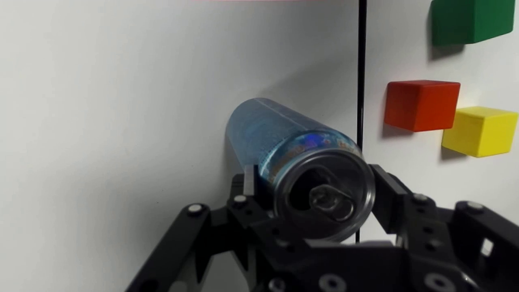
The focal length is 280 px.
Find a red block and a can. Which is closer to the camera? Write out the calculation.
Red block: pixel (422, 99), depth ≈ 28.1 cm
Can: pixel (316, 174), depth ≈ 14.8 cm
Comparison: 14.8 < 28.1
Answer: can
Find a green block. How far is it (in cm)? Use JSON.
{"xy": [471, 21], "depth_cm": 27.4}
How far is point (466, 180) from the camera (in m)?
0.40
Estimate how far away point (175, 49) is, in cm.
26.0
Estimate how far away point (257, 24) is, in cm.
27.1
